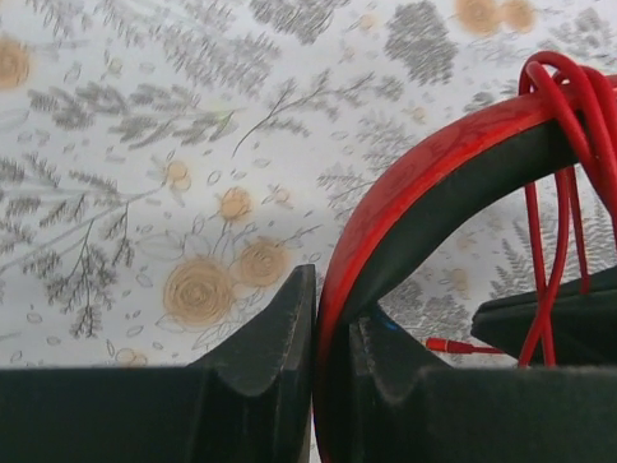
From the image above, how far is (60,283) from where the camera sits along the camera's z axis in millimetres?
270

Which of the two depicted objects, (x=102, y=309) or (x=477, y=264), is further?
(x=477, y=264)

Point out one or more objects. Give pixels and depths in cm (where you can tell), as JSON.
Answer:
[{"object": "cable", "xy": [599, 129]}, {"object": "red-and-black headband", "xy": [446, 167], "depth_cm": 9.9}]

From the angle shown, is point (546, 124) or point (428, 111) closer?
point (546, 124)

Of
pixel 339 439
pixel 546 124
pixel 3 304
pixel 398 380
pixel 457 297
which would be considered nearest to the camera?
pixel 398 380

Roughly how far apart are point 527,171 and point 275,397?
70 mm

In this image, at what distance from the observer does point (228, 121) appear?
304mm

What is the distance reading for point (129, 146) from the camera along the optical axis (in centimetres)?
28.5

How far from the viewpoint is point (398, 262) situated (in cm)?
10.6

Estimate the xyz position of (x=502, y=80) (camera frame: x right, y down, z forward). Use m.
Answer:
(0.150, -0.116, 0.374)

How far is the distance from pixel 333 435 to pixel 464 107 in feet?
0.984

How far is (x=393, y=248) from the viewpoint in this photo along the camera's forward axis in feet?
0.340

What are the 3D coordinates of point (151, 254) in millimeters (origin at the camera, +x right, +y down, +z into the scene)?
(-88, 13, 286)

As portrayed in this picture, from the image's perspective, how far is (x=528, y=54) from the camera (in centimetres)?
38.4

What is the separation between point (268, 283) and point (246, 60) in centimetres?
13.8

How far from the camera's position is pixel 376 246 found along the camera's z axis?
103mm

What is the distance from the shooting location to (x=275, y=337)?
0.311 ft

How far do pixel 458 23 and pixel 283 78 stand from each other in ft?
0.483
